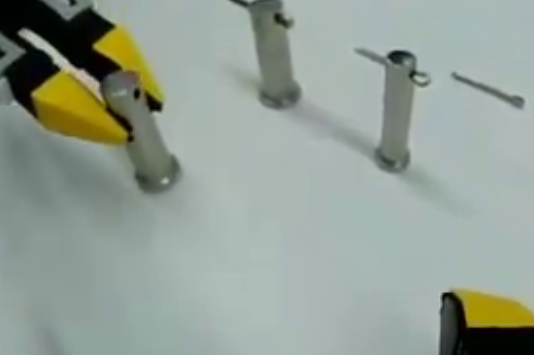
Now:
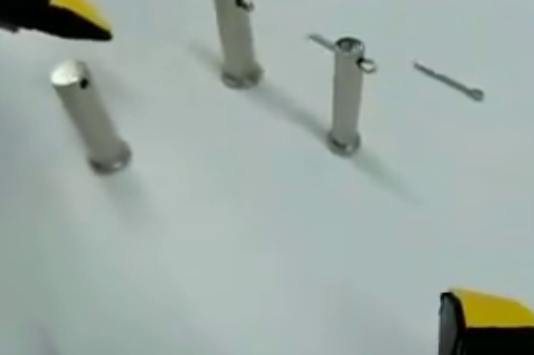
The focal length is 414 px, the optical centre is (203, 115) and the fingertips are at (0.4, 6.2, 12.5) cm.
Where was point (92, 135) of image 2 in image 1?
[140, 151]
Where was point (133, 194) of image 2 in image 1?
[182, 213]
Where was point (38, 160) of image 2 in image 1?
[80, 180]
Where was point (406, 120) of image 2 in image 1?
[453, 132]
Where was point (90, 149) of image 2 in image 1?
[137, 165]
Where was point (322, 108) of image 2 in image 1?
[369, 124]
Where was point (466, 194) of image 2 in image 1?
[517, 203]
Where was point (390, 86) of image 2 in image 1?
[433, 98]
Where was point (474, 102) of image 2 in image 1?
[516, 110]
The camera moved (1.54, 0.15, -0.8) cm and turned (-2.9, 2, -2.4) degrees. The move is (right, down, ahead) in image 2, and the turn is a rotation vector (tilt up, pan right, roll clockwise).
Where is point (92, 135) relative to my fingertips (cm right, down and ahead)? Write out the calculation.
In image 1: (140, 151)
Lens distortion: too large to triangulate
Estimated depth: about 21.0 cm
Right of the camera: about -5.8 cm
Down from the camera: about 1.1 cm
Offset = (right, down, depth) - fingertips = (-5.8, 1.1, 21.0) - (0.4, 6.2, 12.5) = (-6.2, -5.1, 8.5) cm
Would closing now pinch that exact spot? no
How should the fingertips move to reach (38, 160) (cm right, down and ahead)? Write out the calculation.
In image 1: (80, 180)
Lens distortion: too large to triangulate
Estimated depth: about 24.5 cm
Right of the camera: about -10.4 cm
Down from the camera: about 2.9 cm
Offset = (right, down, depth) - fingertips = (-10.4, 2.9, 24.5) - (0.4, 6.2, 12.5) = (-10.8, -3.3, 12.0) cm
Would closing now pinch that exact spot? no
